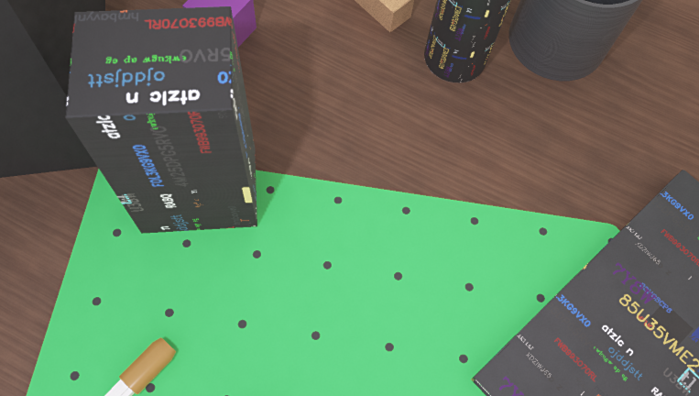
Prompt: How far into the scene is the plug near (141, 372), counting from the camera? (in m) No need to be exact.
Response: 0.47

Prompt: How far into the scene is the surface at (673, 324), counting from the camera? (in m) No need to be exact.
Response: 0.50

Prompt: How far into the scene is the box near (166, 115), counting from the camera? (in m) No need to be exact.
Response: 0.37

